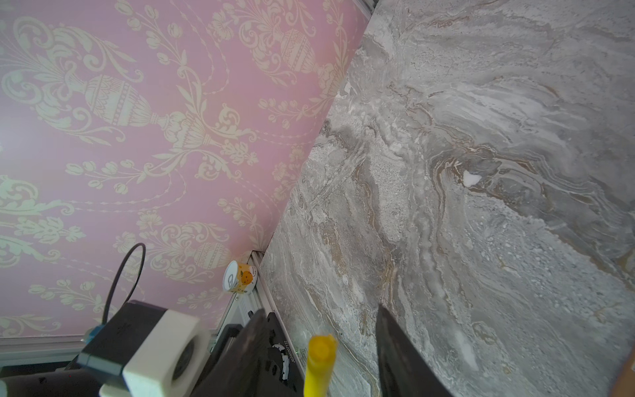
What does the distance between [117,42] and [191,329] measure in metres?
0.516

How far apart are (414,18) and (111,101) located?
597mm

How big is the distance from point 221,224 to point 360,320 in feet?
1.441

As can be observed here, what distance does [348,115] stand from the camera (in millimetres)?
504

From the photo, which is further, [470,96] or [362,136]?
[362,136]

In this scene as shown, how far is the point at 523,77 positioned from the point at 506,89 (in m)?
0.018

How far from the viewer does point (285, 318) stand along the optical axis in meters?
0.476

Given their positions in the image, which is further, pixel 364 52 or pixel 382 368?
pixel 364 52

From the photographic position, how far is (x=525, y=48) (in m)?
0.271

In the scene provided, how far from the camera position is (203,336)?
5.13 inches

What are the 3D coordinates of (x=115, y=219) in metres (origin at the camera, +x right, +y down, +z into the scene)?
(-0.449, 0.053, 0.489)

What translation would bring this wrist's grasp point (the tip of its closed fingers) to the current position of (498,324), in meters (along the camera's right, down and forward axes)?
(0.179, 0.072, 0.127)

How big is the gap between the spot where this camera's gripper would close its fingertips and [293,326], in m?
0.410

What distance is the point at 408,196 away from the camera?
33.4cm

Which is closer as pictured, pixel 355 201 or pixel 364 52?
pixel 355 201

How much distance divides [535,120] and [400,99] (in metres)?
0.199

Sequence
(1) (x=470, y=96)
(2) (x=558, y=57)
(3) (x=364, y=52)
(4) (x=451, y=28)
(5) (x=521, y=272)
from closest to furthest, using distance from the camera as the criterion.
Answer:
(5) (x=521, y=272) → (2) (x=558, y=57) → (1) (x=470, y=96) → (4) (x=451, y=28) → (3) (x=364, y=52)

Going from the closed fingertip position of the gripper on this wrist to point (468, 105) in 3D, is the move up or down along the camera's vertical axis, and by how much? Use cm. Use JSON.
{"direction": "up", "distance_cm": 16.4}

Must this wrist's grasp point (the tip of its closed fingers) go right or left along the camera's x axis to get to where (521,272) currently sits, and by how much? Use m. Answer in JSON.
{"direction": "right", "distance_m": 0.200}

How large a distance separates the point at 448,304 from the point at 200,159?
548 mm

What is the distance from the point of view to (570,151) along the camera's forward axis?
0.711 feet

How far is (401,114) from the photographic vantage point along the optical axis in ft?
1.278

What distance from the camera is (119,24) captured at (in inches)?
15.38

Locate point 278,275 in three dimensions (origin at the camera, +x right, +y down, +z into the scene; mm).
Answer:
(-98, 184, 536)

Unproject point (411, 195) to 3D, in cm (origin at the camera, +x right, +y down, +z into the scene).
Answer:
(13.7, 0.3, 33.2)

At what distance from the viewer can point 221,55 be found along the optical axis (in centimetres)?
47.9

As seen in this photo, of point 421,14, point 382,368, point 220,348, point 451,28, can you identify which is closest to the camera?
point 382,368
